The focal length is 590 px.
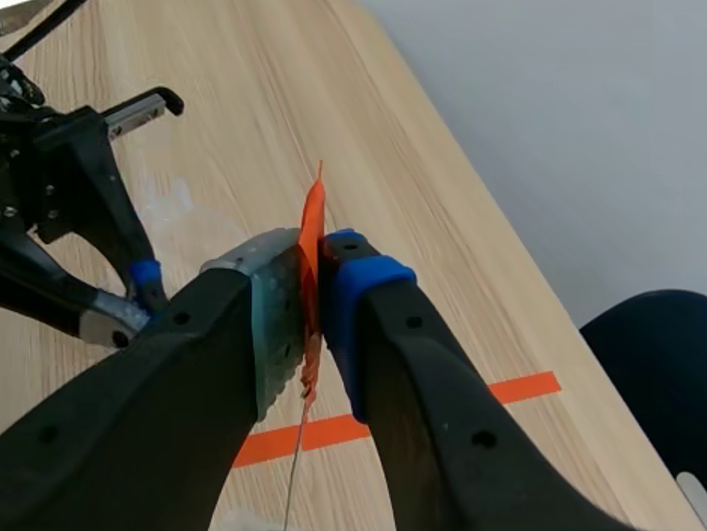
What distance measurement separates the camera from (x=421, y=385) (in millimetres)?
76

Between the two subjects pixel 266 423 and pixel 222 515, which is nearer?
pixel 222 515

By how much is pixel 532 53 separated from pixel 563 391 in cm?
56.7

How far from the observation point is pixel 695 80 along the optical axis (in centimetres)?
84.4

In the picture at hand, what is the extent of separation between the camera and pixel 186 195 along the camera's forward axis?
53.6 cm

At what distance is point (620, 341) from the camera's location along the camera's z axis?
618 millimetres

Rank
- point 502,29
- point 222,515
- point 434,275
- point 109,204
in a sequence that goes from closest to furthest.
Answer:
point 109,204 → point 222,515 → point 434,275 → point 502,29

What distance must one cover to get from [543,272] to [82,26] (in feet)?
2.980

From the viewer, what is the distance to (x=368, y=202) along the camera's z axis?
612mm

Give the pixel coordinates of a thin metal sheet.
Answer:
[314, 260]

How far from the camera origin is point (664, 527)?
481mm

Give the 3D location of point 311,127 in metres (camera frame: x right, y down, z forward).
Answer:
(-0.047, -0.155, 0.659)

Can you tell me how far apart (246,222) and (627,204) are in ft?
2.477

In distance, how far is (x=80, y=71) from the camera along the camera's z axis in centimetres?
59.4

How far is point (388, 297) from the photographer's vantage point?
0.321 feet

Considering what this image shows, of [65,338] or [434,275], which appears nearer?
[65,338]

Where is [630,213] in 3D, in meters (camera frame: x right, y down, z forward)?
(0.494, -0.093, 1.030)

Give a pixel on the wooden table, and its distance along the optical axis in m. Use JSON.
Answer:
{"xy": [335, 94], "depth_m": 0.718}

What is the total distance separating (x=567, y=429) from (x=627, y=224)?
0.654 metres
